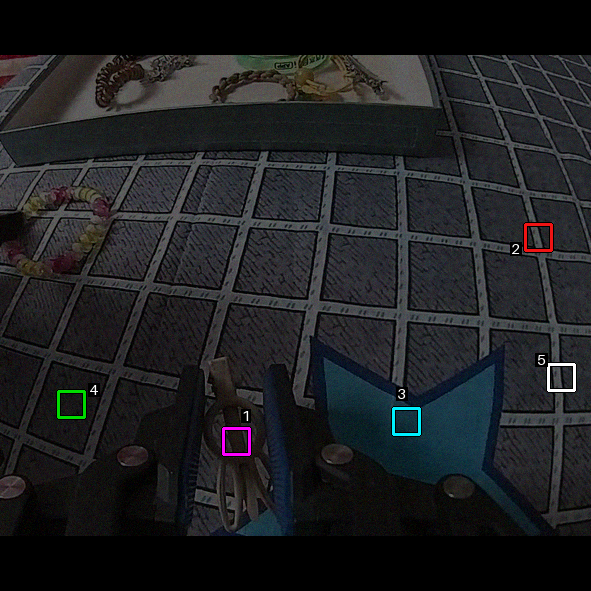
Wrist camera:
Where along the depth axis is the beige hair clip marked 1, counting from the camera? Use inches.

It's about 4.7 in away.

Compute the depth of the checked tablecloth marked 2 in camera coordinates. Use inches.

Around 7.5 in.

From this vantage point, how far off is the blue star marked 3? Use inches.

That's 5.9 in.

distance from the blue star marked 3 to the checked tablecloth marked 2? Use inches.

Around 4.9 in.

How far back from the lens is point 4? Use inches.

It's about 6.1 in away.

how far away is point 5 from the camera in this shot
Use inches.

Roughly 6.1 in from the viewpoint.

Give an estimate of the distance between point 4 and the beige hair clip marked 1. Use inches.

It comes to 3.4 in.

